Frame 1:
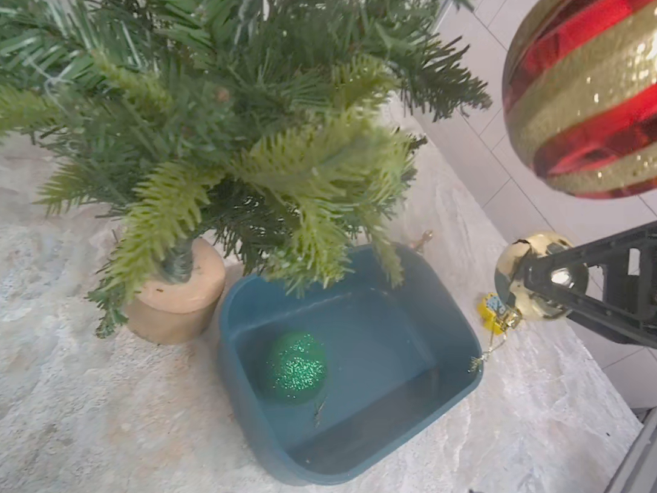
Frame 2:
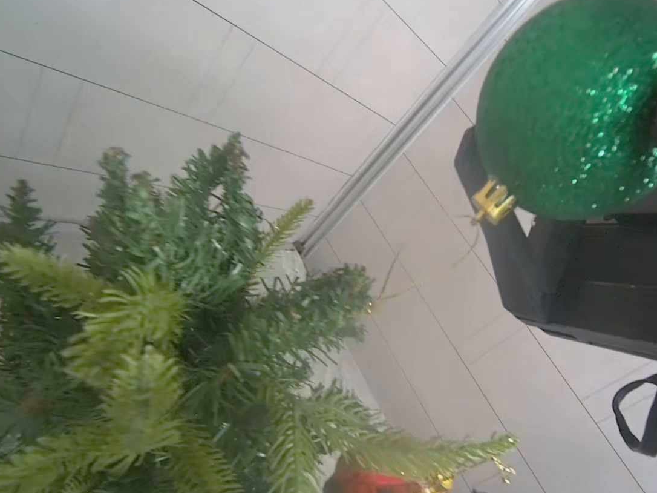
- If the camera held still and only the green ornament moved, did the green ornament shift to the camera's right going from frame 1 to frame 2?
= yes
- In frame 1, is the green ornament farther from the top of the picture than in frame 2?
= yes
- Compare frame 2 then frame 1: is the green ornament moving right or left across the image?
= left
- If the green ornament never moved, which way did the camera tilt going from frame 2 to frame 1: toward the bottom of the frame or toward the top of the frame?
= toward the top of the frame
